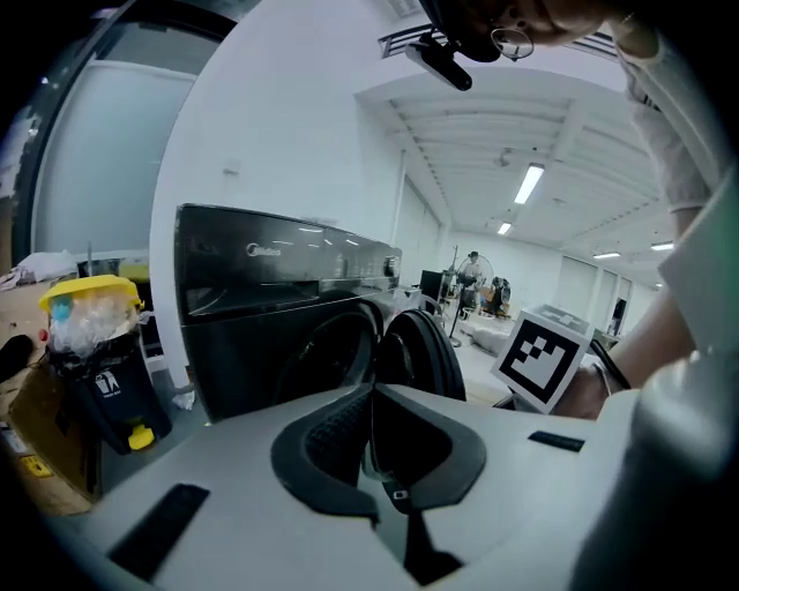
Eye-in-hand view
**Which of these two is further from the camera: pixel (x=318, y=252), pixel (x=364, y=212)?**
The more distant is pixel (x=364, y=212).

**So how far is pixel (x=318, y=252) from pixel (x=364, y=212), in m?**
My estimate is 1.68 m.

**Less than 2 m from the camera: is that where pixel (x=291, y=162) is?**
yes

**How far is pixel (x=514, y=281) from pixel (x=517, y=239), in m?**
Around 1.38 m.

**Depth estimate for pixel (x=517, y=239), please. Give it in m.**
That's 4.50 m.

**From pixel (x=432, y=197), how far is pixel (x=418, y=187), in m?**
About 0.73 m apart.

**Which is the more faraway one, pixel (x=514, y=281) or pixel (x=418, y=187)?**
That's pixel (x=514, y=281).

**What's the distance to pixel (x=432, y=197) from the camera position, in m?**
Roughly 3.51 m from the viewpoint.

